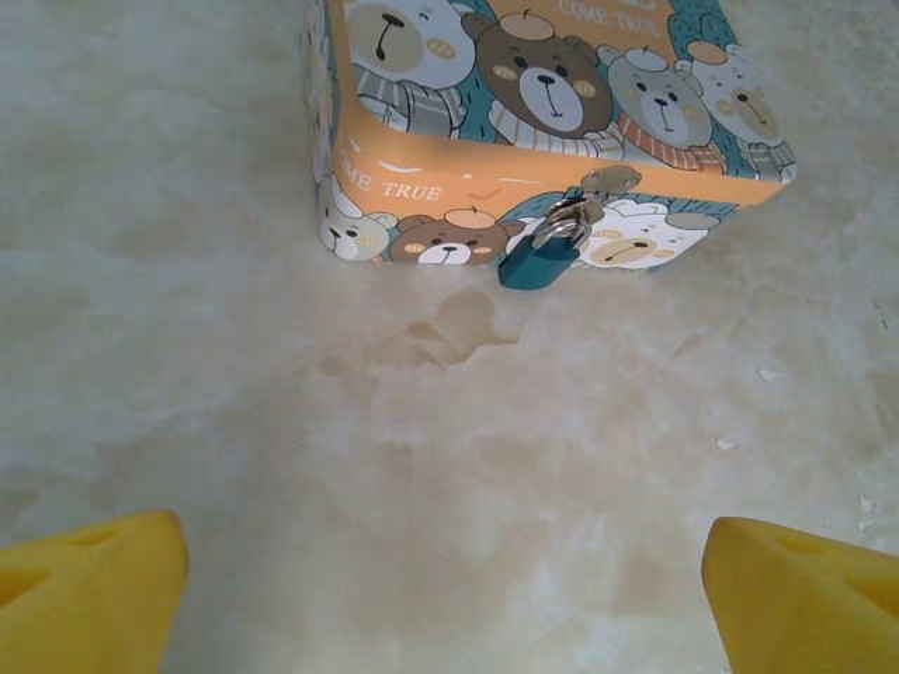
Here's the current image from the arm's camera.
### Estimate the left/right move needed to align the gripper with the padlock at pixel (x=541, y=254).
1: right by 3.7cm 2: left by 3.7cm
1: right by 3.7cm

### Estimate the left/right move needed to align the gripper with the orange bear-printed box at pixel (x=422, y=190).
Left by 0.7cm.

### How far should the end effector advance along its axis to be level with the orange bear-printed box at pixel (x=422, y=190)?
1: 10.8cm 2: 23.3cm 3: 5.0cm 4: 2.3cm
1: 10.8cm

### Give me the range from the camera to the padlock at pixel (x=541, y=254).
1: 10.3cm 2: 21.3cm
2: 21.3cm

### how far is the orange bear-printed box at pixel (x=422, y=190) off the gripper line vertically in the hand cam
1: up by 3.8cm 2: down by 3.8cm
1: up by 3.8cm

